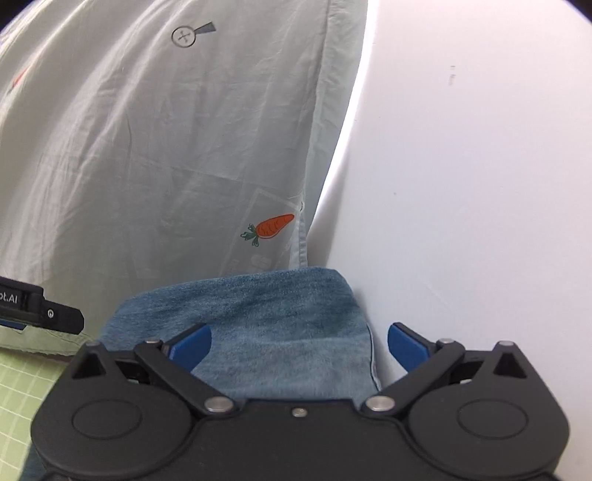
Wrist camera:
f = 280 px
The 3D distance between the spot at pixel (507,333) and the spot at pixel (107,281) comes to 38 cm.
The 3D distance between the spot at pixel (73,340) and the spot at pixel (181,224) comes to 24 cm.
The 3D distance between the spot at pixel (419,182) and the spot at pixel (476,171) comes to 6 cm.
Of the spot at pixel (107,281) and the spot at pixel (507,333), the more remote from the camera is the spot at pixel (107,281).
